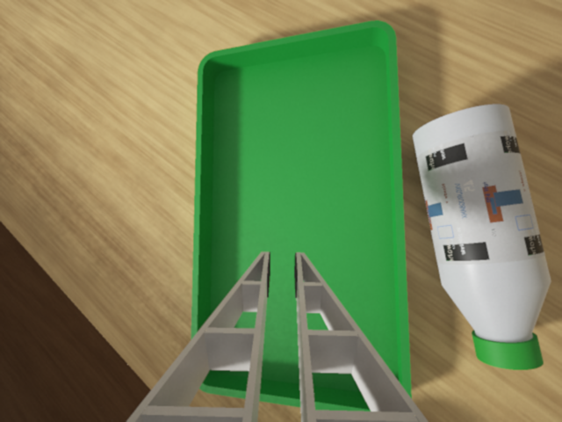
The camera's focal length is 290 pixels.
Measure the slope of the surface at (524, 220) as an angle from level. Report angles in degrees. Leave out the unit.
30
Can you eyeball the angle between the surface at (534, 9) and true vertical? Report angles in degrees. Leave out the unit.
90
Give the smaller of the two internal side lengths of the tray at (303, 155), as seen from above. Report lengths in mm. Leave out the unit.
141
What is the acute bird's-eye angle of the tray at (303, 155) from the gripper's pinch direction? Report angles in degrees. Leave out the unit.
89
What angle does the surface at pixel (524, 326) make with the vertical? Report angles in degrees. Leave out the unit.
58
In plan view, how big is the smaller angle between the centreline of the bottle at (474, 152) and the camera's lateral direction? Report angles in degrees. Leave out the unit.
82
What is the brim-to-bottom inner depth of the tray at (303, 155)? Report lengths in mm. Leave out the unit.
20
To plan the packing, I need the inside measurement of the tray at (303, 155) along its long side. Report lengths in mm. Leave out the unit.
251
